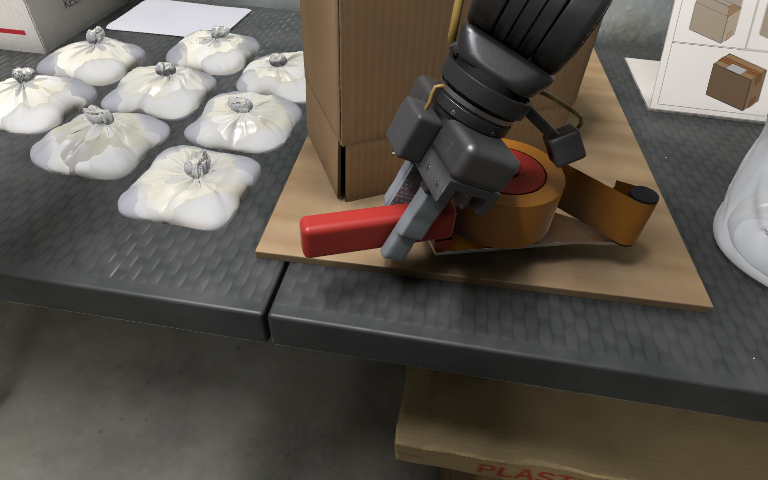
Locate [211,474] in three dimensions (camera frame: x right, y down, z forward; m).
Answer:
(-0.359, 0.488, 1.037)

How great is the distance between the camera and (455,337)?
0.429 meters

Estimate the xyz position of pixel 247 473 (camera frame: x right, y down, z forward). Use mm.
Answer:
(-286, 489, 1042)

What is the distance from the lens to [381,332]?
43.0 cm

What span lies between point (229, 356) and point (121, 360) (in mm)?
259

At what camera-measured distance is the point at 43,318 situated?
130.4 cm

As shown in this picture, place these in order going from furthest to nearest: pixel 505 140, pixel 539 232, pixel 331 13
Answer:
pixel 505 140 → pixel 539 232 → pixel 331 13

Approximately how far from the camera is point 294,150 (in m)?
0.627

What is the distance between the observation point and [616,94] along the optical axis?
2.566ft

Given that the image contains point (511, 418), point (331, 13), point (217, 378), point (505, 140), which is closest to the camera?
point (331, 13)

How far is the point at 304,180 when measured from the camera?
0.566 m

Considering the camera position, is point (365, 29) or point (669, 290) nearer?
point (365, 29)

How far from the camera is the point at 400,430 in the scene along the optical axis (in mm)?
642

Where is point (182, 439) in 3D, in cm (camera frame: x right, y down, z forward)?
(-44.0, 43.6, 108.8)

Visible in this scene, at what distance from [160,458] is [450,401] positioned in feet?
2.375

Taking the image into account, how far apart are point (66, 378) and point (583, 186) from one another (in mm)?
1242

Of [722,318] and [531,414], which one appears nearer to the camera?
[722,318]

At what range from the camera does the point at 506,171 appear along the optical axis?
33.9 cm

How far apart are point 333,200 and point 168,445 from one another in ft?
2.732

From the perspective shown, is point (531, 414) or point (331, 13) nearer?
point (331, 13)

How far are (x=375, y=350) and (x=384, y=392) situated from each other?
0.792 m

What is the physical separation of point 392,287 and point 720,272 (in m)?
0.333

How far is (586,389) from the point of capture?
0.437m
